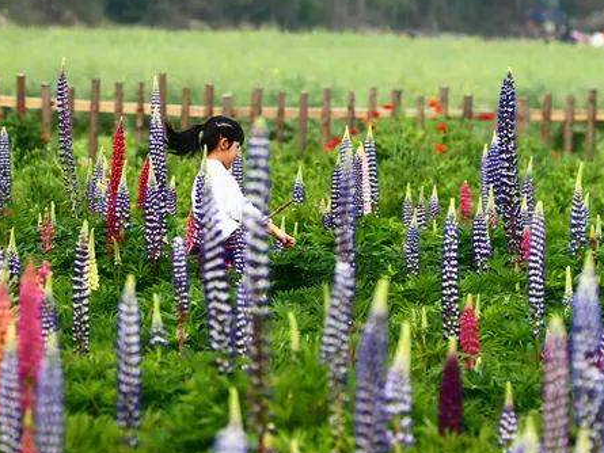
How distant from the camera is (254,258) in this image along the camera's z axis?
1421 cm

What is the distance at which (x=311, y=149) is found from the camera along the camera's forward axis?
126 feet

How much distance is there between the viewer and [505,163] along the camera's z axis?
2417 cm

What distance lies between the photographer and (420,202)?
2549 cm

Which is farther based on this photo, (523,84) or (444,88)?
(523,84)

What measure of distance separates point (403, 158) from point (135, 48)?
4277 cm

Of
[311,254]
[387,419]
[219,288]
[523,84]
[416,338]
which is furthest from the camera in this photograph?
[523,84]

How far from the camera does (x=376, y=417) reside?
12870 millimetres

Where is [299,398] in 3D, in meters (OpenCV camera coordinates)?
(-0.01, 0.76, 16.19)

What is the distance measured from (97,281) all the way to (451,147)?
56.2ft

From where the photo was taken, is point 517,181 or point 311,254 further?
point 517,181

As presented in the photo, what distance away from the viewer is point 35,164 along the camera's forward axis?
33.6 metres

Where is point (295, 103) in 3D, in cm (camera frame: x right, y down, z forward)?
(-11, -193, 5753)

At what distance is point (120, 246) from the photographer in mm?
23357

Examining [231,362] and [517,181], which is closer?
[231,362]

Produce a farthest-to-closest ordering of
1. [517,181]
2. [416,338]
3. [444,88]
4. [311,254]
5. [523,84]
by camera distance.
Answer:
[523,84]
[444,88]
[517,181]
[311,254]
[416,338]

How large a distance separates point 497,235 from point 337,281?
8711 mm

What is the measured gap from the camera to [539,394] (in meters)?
17.4

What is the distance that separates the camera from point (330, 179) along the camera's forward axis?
30077mm

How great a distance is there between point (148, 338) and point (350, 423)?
325 cm

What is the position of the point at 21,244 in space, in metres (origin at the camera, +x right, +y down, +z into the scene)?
(-1.84, 0.12, 24.01)

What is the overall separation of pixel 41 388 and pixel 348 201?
429 cm

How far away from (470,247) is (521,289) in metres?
2.17
